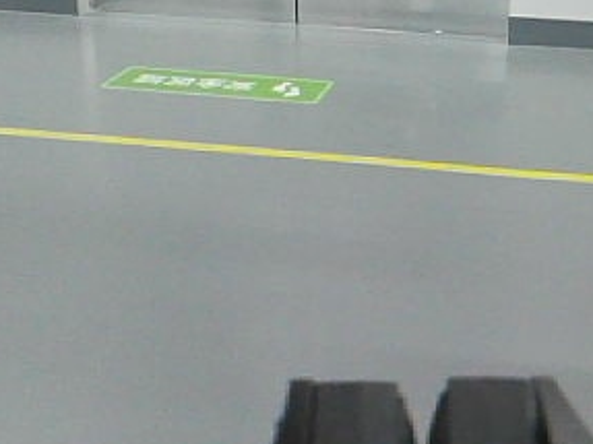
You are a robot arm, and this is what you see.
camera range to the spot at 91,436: 168 cm
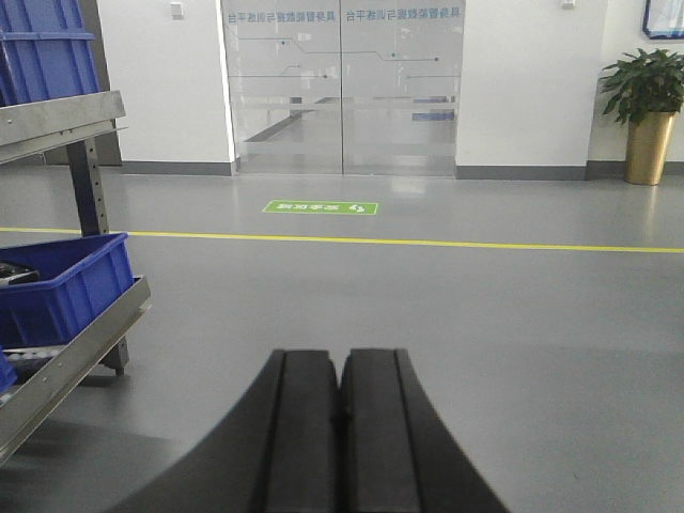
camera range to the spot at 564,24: 365 cm
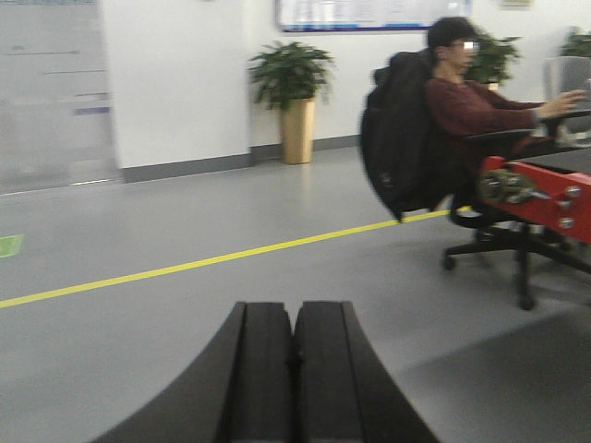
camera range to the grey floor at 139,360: 148 cm
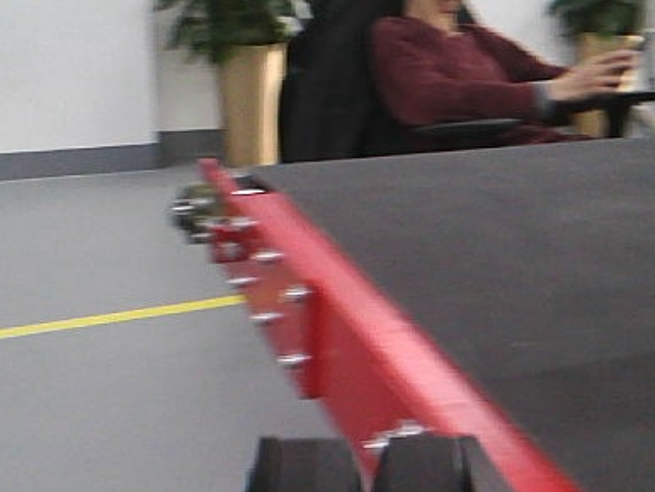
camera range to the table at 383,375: 56 cm
